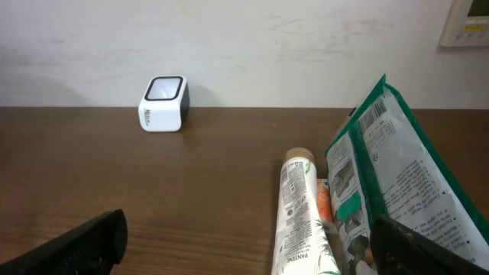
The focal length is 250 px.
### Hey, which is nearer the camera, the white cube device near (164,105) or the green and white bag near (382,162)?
green and white bag

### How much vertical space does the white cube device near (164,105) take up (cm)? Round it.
8

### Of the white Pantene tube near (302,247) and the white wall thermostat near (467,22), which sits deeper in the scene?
white wall thermostat

